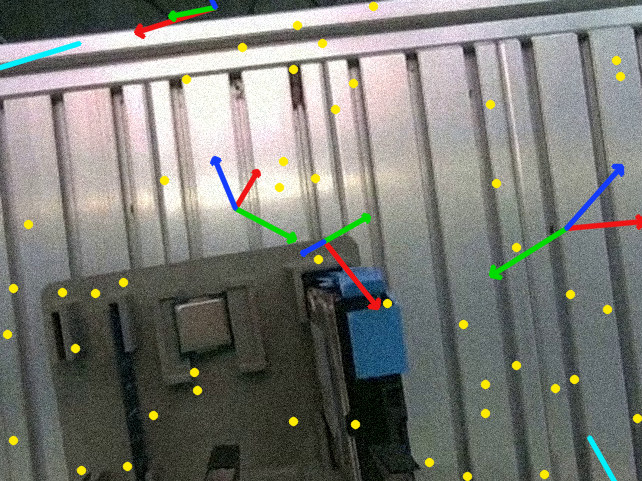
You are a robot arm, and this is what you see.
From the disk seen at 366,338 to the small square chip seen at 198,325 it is sixteen centimetres.
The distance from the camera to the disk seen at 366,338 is twenty-two centimetres.
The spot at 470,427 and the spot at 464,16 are twenty-eight centimetres apart.
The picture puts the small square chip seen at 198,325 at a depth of thirty-five centimetres.
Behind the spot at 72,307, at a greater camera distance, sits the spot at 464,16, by six centimetres.
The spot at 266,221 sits thirty-eight centimetres from the camera.
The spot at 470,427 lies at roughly thirty-nine centimetres from the camera.
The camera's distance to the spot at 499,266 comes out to forty centimetres.
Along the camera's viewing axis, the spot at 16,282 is thirty-six centimetres out.
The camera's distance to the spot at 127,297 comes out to thirty-four centimetres.
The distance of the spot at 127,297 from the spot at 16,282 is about nine centimetres.
